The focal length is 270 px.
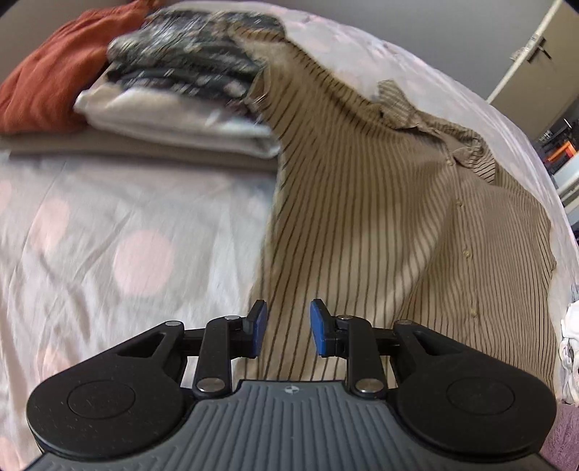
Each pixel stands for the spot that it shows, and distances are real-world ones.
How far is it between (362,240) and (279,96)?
20.2 cm

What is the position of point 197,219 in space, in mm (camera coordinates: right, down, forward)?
(-110, -25, 301)

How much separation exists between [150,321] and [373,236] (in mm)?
287

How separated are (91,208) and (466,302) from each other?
0.54 m

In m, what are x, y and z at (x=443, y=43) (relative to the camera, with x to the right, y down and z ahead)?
(1.007, -1.302, 1.197)

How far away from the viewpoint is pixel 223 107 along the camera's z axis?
10.17 inches

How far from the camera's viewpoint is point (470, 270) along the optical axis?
1.212 feet

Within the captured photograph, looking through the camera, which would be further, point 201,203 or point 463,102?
point 463,102

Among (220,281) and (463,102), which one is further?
(463,102)

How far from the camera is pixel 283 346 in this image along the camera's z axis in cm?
25.9

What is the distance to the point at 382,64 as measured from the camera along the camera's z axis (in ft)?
2.16

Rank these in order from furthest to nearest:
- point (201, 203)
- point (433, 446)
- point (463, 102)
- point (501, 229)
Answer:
point (463, 102), point (501, 229), point (201, 203), point (433, 446)

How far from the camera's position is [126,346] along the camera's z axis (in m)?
0.07

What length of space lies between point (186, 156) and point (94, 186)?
5.40 inches

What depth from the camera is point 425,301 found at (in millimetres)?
324

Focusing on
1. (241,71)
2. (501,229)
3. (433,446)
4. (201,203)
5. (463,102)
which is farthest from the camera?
(463,102)

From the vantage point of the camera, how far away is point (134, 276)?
0.25 meters

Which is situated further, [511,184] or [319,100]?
[511,184]

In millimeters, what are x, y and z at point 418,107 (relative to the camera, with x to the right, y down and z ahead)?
(329, -344, 577)

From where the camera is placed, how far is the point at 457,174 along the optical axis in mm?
472

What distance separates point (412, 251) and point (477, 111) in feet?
2.77

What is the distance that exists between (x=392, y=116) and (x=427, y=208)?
21.4cm

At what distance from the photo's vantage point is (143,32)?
253mm
